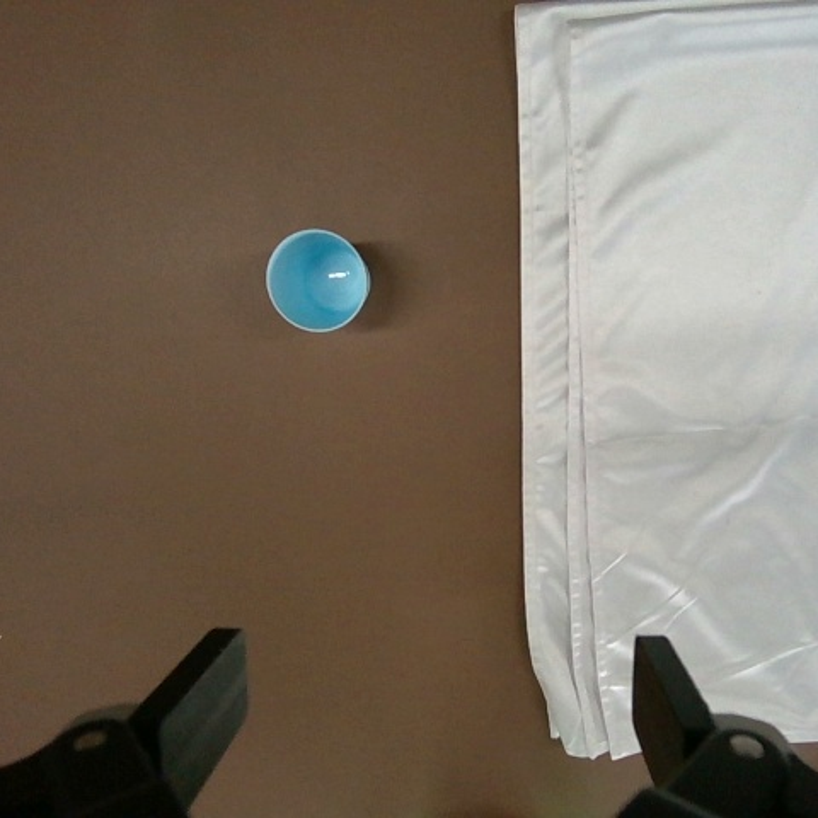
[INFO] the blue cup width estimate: 9 centimeters.
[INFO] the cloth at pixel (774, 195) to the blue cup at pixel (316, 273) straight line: 40 centimeters.
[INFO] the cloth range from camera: 57 centimeters.
